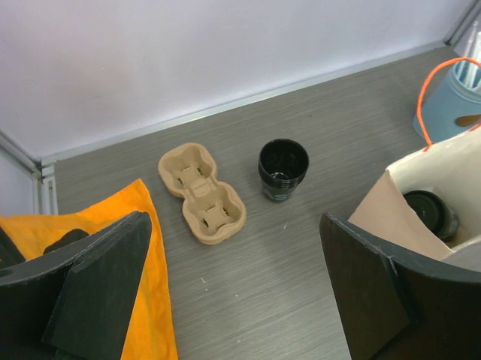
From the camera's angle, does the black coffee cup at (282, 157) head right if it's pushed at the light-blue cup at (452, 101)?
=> Yes.
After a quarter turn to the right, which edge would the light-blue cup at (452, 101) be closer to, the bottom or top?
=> Bottom.
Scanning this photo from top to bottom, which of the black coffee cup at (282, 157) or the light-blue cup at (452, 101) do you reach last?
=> The black coffee cup.
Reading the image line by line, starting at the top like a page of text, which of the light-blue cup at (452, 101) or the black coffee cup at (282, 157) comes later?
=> The black coffee cup.
